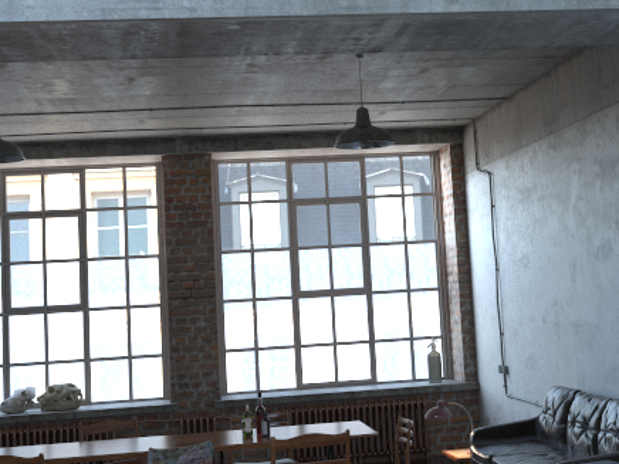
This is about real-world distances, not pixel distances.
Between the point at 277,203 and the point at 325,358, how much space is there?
2005mm

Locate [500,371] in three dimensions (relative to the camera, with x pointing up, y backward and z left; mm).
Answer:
(-1512, -13769, -2084)

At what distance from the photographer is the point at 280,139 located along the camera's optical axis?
49.1ft

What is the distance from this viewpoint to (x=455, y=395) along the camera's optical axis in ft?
49.5

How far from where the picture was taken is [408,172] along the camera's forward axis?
1599 centimetres

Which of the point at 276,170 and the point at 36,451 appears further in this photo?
the point at 276,170

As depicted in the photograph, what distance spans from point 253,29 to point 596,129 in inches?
164

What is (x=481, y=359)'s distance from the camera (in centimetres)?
1483

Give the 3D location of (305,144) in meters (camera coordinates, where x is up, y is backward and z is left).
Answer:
(1.05, -15.01, 0.04)

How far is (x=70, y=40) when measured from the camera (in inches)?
279

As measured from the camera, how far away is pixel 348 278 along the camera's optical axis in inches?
624

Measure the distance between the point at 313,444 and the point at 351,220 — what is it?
7.15 metres

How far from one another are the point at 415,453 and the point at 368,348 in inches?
62.2

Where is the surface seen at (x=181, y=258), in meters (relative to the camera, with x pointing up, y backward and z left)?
(-0.30, -14.88, 1.49)

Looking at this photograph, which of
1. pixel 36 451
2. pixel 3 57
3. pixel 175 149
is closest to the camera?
pixel 3 57

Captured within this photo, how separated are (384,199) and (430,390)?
2.52 meters

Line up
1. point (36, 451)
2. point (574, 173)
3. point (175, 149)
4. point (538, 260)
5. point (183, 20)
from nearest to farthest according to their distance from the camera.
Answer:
1. point (183, 20)
2. point (36, 451)
3. point (574, 173)
4. point (538, 260)
5. point (175, 149)

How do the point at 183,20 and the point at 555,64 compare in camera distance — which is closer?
the point at 183,20

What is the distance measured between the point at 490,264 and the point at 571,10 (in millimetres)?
7462

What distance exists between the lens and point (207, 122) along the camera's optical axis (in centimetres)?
1380

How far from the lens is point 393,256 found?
15906 millimetres

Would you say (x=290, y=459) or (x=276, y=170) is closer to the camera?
(x=290, y=459)

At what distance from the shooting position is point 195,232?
14.9 m
